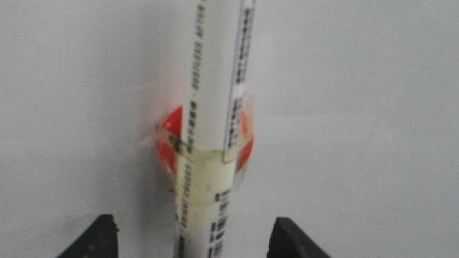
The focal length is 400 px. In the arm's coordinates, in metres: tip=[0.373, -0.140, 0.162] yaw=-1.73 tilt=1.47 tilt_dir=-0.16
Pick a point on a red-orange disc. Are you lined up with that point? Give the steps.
Red-orange disc: at (238, 135)
Where the gripper would land if it went straight down: (194, 244)
Offset right in the picture ≈ 0.010 m
Offset up in the picture ≈ 0.007 m
Picture right, in the arm's axes = (cos(yaw), sin(yaw)) = (cos(-1.73), sin(-1.73)) = (-0.159, -0.987)
Picture up, in the arm's axes = (-sin(yaw), cos(yaw)) = (0.987, -0.159)
Move = offset right · picture right + offset up · picture up = 0.010 · (-0.159, -0.987) + 0.007 · (0.987, -0.159) = (0.005, -0.011) m
New position = tip + move = (0.373, -0.140) + (0.005, -0.011) = (0.378, -0.151) m
Length of the move = √(0.005² + (-0.011)²) = 0.012 m
Lined up (within 0.02 m)? 0.012 < 0.02, so yes
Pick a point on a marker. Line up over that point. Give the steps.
Marker: at (212, 113)
Where the gripper would land if it went straight down: (194, 244)
Offset right in the picture ≈ 0.002 m
Offset up in the picture ≈ -0.001 m
Picture right, in the arm's axes = (cos(yaw), sin(yaw)) = (cos(-1.73), sin(-1.73)) = (-0.159, -0.987)
Picture up, in the arm's axes = (-sin(yaw), cos(yaw)) = (0.987, -0.159)
Move = offset right · picture right + offset up · picture up = 0.002 · (-0.159, -0.987) + (-0.001) · (0.987, -0.159) = (-0.001, -0.002) m
New position = tip + move = (0.373, -0.140) + (-0.001, -0.002) = (0.372, -0.142) m
Length of the move = √((-0.001)² + (-0.002)²) = 0.002 m
Lined up before moving (within 0.02 m)? 0.002 < 0.02, so yes
